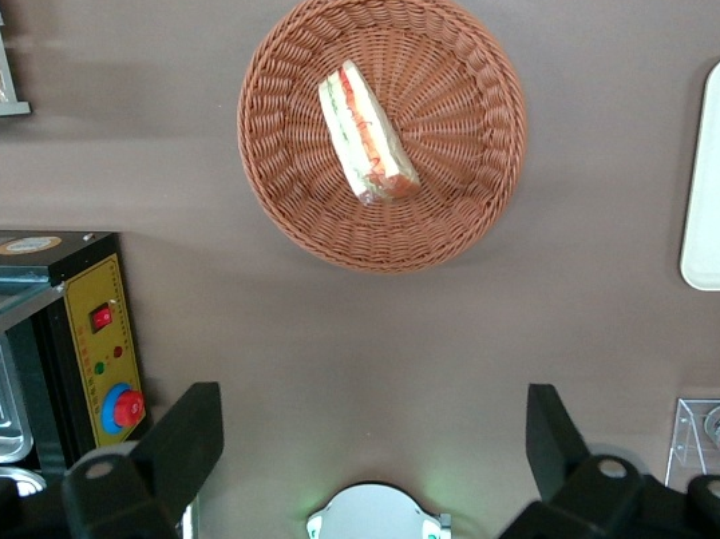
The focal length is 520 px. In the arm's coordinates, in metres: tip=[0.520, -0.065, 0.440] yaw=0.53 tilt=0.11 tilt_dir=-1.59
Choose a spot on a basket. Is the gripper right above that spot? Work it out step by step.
Basket: at (442, 78)
Going straight down, the gripper lands at: (426, 172)
Error right in the picture ~ 0.017 m
Error up in the picture ~ 0.101 m
Picture right, in the arm's axes = (cos(yaw), sin(yaw)) = (cos(0.53), sin(0.53)) = (0.863, 0.506)
Picture up, in the arm's axes = (-sin(yaw), cos(yaw)) = (-0.506, 0.863)
Move = error right * picture right + error up * picture up = 0.017 * (0.863, 0.506) + 0.101 * (-0.506, 0.863) = (-0.036, 0.096) m
Target = tip + move = (0.520, -0.065) + (-0.036, 0.096) = (0.484, 0.031) m
Length of the move = sqrt((-0.036)**2 + 0.096**2) = 0.103 m
Lined up (within 0.02 m)? 0.103 >= 0.02, so no
